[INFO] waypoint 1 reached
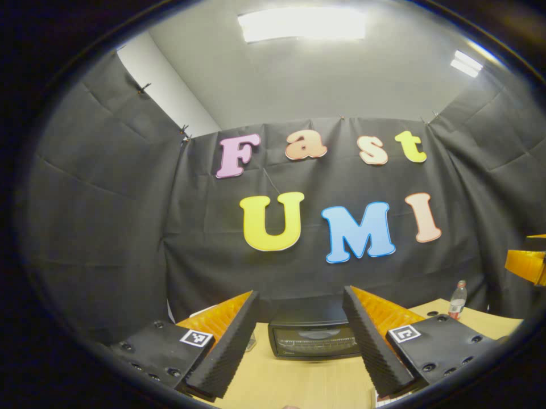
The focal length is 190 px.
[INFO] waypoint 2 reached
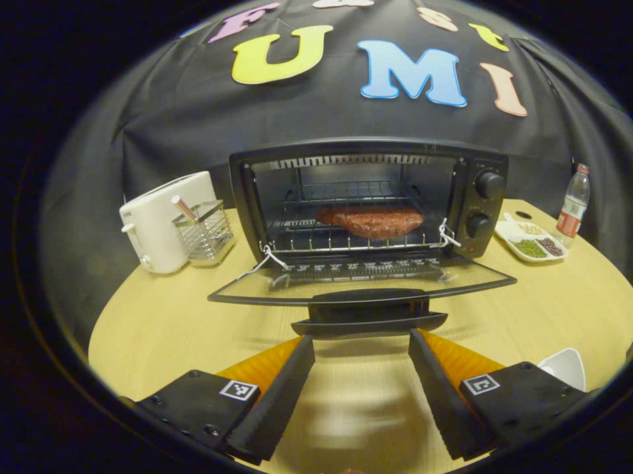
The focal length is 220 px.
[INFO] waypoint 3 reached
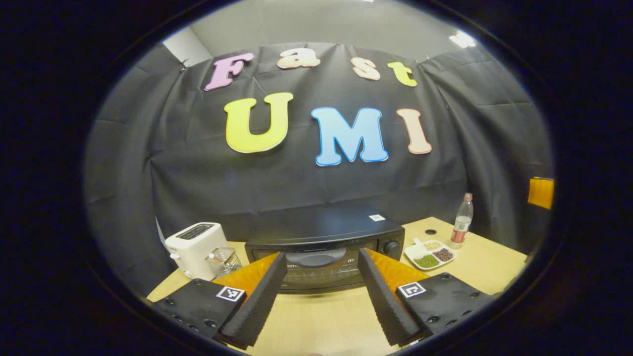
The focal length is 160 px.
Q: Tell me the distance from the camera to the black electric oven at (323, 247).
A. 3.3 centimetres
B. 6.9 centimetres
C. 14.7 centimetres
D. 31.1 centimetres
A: D. 31.1 centimetres
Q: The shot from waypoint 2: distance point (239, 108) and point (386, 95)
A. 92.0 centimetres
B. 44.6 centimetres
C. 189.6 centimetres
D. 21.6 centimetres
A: B. 44.6 centimetres
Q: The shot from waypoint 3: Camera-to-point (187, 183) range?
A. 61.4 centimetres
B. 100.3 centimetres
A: A. 61.4 centimetres
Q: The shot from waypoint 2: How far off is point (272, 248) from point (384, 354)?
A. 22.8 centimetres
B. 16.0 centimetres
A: A. 22.8 centimetres
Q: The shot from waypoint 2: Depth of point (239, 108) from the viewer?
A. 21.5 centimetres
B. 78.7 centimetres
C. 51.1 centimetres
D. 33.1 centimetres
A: C. 51.1 centimetres
